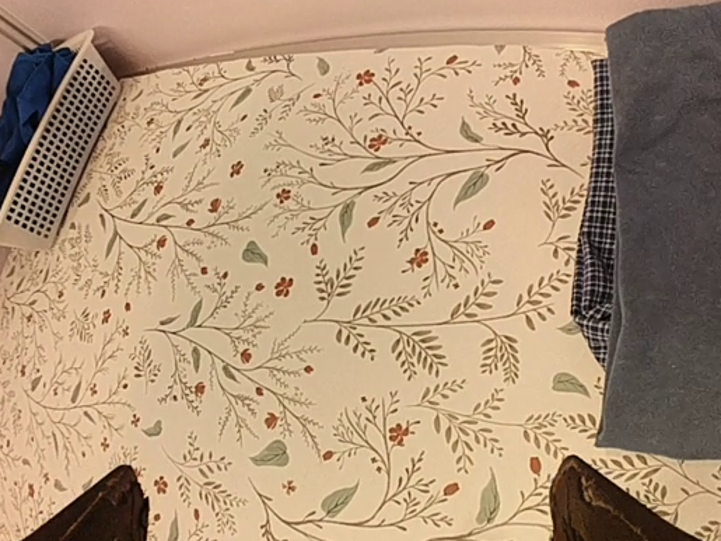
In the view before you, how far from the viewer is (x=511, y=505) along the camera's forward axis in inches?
9.27

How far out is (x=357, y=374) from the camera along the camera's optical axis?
0.306 metres

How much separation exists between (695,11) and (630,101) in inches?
2.57

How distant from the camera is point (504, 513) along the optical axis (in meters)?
0.236

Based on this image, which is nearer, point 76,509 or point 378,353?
point 76,509

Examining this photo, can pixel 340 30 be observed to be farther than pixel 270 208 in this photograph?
Yes

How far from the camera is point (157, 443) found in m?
0.366

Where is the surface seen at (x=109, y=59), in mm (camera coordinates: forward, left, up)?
(645, 404, 339)

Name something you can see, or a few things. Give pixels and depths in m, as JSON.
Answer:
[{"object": "small-checked shirt", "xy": [595, 238], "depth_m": 0.252}, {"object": "slate-blue garment", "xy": [690, 196], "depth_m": 0.186}]

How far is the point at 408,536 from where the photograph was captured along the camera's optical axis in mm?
255

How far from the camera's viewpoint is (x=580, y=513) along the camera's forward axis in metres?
0.082

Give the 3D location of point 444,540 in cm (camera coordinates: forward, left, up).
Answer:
(24.4, -5.0, -15.6)

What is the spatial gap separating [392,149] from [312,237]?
0.297 ft

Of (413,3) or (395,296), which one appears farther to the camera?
(413,3)

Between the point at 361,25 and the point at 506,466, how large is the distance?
0.394m

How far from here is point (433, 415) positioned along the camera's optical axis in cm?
27.5

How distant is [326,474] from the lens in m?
0.291

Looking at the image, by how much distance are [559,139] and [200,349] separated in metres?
0.317
